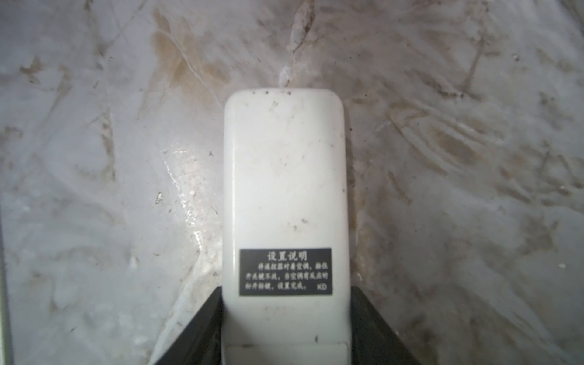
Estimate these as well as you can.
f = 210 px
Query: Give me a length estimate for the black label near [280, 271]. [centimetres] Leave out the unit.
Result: 3.6
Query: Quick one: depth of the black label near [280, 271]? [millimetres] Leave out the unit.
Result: 82
